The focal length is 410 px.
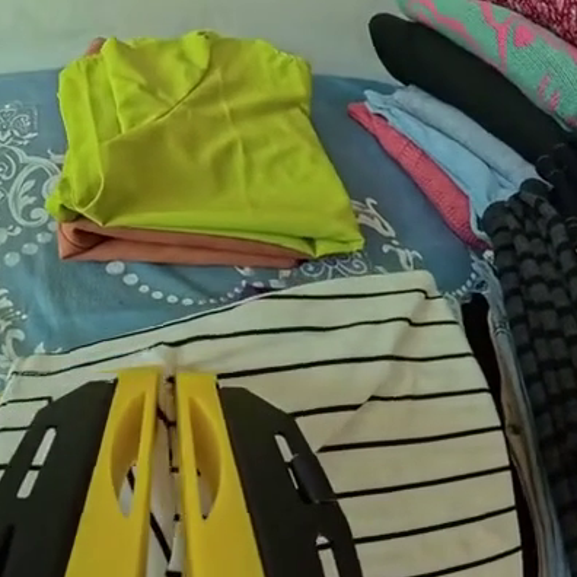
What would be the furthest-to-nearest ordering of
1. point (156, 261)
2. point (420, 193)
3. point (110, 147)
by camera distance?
point (420, 193)
point (156, 261)
point (110, 147)

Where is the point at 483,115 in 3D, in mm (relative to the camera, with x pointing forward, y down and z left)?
(718, -323, -368)

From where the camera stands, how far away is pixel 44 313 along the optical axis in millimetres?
414

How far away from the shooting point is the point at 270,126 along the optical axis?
63.4 cm

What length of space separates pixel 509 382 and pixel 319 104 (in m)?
0.70

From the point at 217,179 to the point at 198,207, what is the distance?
0.06 meters

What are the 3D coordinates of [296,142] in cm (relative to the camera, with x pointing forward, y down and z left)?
(63.8, -22.7, -2.0)

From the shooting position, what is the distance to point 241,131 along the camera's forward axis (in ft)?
1.94

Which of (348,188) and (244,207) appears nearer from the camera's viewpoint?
(244,207)

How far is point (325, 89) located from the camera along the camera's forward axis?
975 mm

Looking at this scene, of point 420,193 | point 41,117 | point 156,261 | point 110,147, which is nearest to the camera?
point 110,147

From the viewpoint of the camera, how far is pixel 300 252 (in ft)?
1.82

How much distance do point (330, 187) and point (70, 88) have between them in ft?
1.38

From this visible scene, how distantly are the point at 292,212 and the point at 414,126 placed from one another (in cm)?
46.3

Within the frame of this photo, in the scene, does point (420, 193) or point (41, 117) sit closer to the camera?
point (41, 117)

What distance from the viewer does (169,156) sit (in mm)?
485

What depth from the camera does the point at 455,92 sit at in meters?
0.75

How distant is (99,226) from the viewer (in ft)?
1.37

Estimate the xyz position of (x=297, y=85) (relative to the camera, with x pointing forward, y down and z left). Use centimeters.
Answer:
(71.8, -36.4, -3.3)

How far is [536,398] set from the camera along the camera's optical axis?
0.41 m

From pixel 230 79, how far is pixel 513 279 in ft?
1.66

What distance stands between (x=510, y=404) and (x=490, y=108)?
1.673 feet

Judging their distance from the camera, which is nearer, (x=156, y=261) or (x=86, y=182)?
(x=86, y=182)
